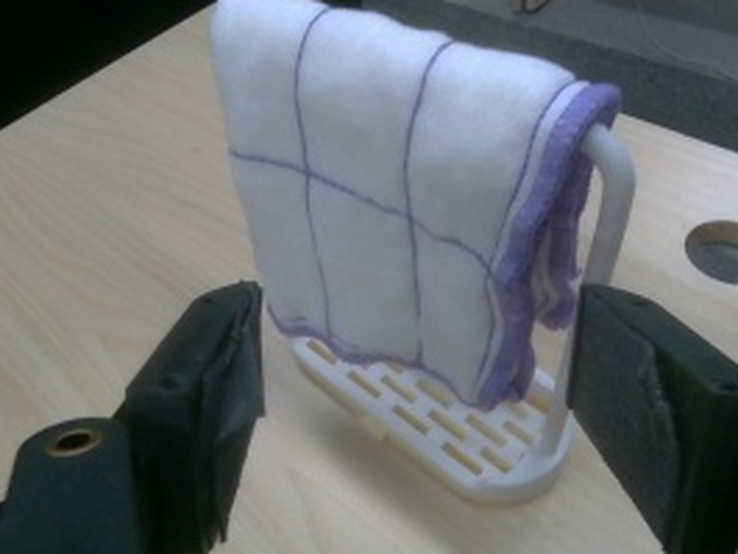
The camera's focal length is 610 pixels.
Question: From the camera's viewpoint, is the spot at pixel (477,40) closer in than the spot at pixel (76,455)?
Answer: no

Question: Report the depth value at the spot at pixel (463,496). Use cm. Leave out the unit.
Answer: 28.0

Question: Camera distance of the spot at pixel (296,494)? Use cm. Leave out the unit.
Answer: 29.5

Question: What distance is the spot at pixel (705,444) from the camera at? Use cm. Leave out the unit.
Answer: 7.0

Question: From the camera, how far is the spot at pixel (497,135)? Use cm. Leave out the unit.
Answer: 14.8

Question: Estimate, in the real 3D scene, the distance from the spot at pixel (497,135) to the spot at pixel (154,45). Use cm. Leave out the unit.
Answer: 54.7

Question: What distance is there between the spot at pixel (296,494) and the spot at pixel (463,496)? Use cm. Leave out the unit.
Answer: 8.1

